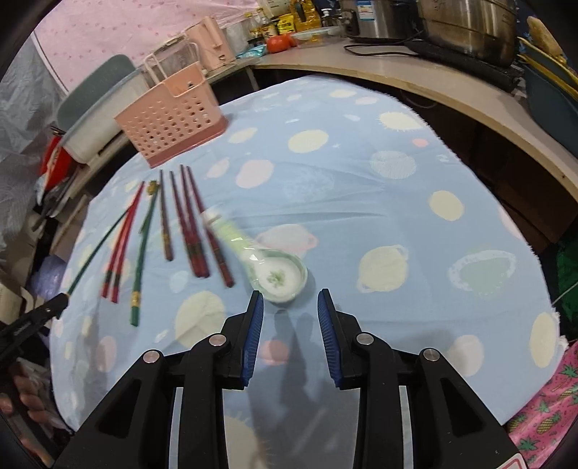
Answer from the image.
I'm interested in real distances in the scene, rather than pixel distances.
[request] Based on this photo, what's the distance between the spot at pixel (152, 362) and the spot at pixel (185, 228)?
[reply] About 193 mm.
[request] At what distance from the camera does the spot at pixel (254, 121) appear?
[reply] About 340 mm.
[request] Need depth of the spot at pixel (227, 201) from the camera.
[reply] About 236 mm.
[request] Looking at this photo, what's the depth of the spot at pixel (185, 228)?
[reply] About 230 mm.
[request] Could you estimate how far the spot at pixel (278, 376) is from the camera?
[reply] About 127 mm.
